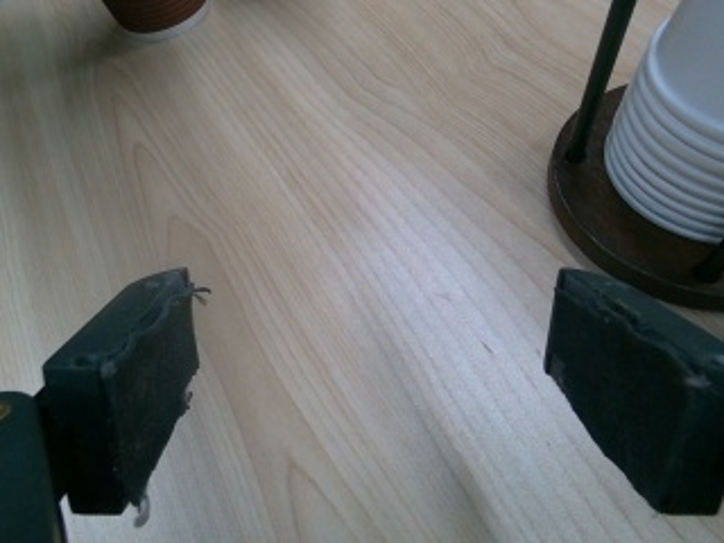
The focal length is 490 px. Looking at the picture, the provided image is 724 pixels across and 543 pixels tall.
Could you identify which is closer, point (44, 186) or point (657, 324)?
point (657, 324)

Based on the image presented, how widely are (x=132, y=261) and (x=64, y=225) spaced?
4.9cm

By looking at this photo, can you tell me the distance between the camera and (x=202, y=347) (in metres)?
0.192

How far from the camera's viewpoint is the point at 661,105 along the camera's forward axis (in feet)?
0.522

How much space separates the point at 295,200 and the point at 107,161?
0.110 metres

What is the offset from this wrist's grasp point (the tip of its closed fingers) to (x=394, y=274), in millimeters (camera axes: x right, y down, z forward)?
(11, -5, 87)

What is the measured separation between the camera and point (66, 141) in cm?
26.4

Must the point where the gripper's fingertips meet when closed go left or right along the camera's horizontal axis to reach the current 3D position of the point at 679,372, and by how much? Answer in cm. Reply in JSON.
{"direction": "right", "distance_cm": 3.9}

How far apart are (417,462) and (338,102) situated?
178 mm

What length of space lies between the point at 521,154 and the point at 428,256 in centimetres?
6.7

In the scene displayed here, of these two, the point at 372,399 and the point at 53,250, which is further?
the point at 53,250

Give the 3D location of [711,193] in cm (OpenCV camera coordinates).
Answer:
(11.0, -2.5, 16.1)

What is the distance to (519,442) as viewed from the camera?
0.164m

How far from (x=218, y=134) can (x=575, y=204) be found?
0.174m

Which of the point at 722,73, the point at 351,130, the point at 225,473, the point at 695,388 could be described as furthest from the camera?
the point at 351,130

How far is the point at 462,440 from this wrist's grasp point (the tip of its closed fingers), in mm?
79

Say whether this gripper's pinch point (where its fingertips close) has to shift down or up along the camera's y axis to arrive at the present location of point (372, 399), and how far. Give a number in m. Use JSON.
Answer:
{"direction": "down", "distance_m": 0.039}

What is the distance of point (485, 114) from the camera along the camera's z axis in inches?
9.40

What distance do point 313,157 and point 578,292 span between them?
171 mm

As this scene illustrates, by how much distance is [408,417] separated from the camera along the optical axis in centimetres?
17.1

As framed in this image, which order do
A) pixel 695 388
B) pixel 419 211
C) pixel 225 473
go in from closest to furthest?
pixel 695 388 < pixel 225 473 < pixel 419 211

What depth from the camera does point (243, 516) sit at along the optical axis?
0.525 feet

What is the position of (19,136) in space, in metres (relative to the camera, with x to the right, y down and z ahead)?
(-0.198, -0.078, 0.271)

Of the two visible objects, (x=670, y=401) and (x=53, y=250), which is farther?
(x=53, y=250)

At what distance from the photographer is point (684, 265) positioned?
6.93 inches

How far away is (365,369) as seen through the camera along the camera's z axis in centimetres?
18.1

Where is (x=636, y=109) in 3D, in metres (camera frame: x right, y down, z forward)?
(0.093, -0.055, 0.172)
